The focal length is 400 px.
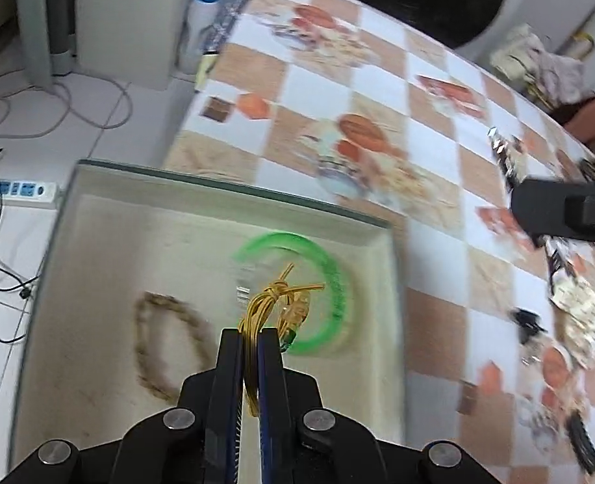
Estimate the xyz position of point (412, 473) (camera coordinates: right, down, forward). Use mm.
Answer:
(25, 47, 70)

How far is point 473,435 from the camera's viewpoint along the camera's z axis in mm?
265

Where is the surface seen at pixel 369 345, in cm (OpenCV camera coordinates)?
(4.8, 6.6, 25.1)

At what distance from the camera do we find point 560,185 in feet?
0.36

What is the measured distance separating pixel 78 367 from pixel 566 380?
0.43 meters

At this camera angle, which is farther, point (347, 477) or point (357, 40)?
point (357, 40)

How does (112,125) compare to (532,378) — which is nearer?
(532,378)

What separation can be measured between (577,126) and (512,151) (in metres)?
0.58

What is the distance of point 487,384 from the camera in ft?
0.95

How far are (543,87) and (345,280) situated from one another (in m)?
0.95

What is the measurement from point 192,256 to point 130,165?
0.07 meters

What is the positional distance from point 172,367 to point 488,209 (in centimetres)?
33.5

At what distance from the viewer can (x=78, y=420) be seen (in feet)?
0.57

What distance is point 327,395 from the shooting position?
23.6 cm

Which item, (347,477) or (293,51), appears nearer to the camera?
(347,477)

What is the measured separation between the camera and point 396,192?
339 millimetres

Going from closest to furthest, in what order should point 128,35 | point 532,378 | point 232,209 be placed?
point 232,209 < point 532,378 < point 128,35

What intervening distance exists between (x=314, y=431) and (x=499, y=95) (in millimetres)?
576

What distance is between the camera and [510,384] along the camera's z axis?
0.30 m

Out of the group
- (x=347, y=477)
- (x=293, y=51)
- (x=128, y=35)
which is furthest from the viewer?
(x=128, y=35)

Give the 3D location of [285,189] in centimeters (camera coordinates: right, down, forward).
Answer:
(-0.9, -3.9, 29.6)

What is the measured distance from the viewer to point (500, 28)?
3.129ft

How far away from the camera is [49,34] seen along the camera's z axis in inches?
29.14
